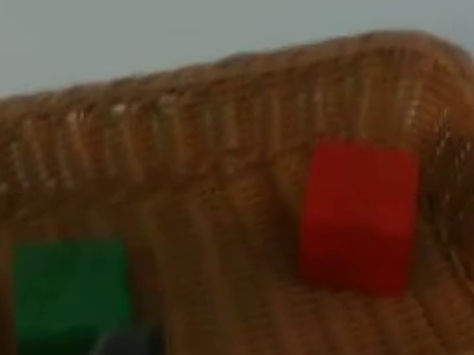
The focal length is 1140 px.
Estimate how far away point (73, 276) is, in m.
0.480
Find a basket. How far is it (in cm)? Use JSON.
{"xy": [183, 162], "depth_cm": 57.5}
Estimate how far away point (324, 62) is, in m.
0.566
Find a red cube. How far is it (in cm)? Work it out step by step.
Location: (361, 190)
Edges: (349, 289), (370, 148)
Size in pixels = sqrt((370 - 349)**2 + (289 - 148)**2) = 143 px
Physical size ~ 6.6 cm
Distance = focal length * physical size / size in pixels = 1140 * 6.6 / 143 = 52.6 cm
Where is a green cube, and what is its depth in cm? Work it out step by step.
Location: (71, 298)
Edges: (16, 322), (131, 314)
Size in pixels = sqrt((131 - 16)**2 + (322 - 314)**2) = 115 px
Physical size ~ 4.7 cm
Distance = focal length * physical size / size in pixels = 1140 * 4.7 / 115 = 46.6 cm
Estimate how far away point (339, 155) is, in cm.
52.2
